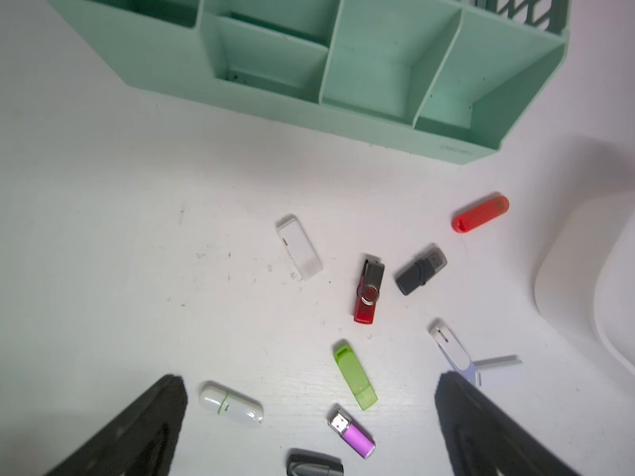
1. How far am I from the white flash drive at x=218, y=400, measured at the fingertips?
17.9 centimeters.
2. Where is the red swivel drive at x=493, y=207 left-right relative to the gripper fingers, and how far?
18.0 centimeters right.
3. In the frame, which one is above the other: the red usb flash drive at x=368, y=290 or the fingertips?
The red usb flash drive at x=368, y=290.
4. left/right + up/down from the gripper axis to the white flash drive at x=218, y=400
8.2 centimeters left; 13.5 centimeters down.
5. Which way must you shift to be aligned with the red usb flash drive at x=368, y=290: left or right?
Right.
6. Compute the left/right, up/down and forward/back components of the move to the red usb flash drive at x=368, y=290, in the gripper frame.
5.1 centimeters right; 6.5 centimeters down; 13.5 centimeters forward.
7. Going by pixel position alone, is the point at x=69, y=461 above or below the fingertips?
Below.
